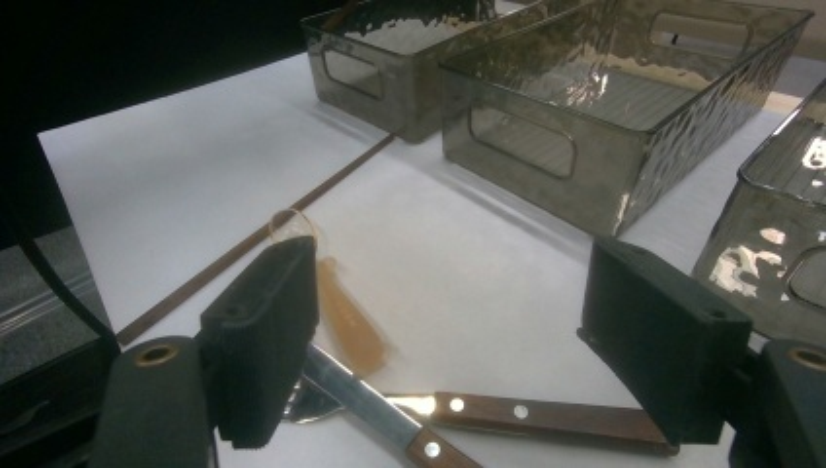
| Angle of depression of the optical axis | 42 degrees |
